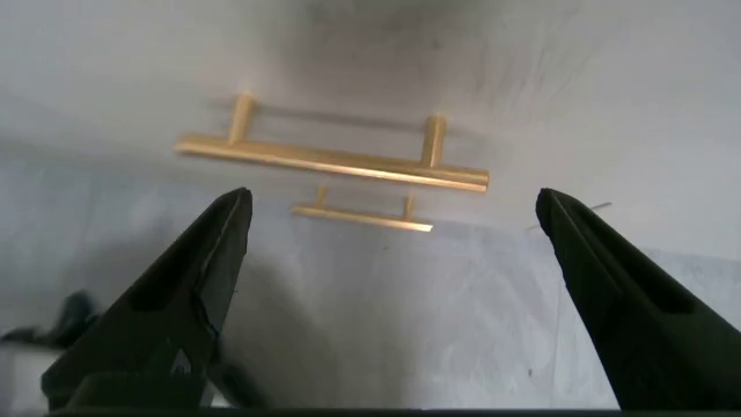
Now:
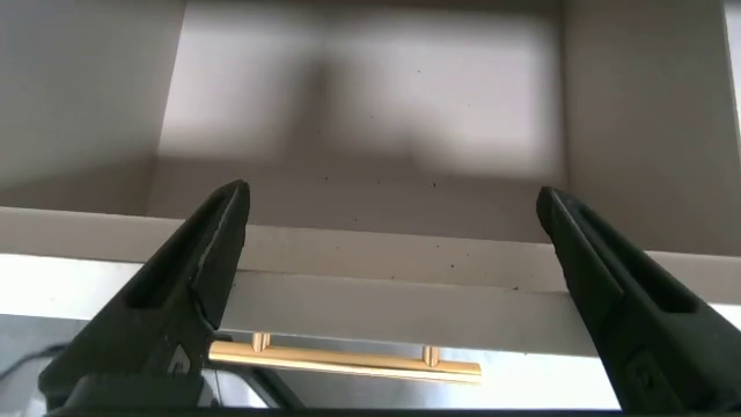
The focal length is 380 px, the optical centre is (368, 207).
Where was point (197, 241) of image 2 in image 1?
on the gripper
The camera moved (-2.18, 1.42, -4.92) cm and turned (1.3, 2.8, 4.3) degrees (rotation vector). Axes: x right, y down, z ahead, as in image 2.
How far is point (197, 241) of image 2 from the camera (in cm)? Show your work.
In image 1: it moves with the camera, so can't triangulate
Depth ~ 10.0 cm
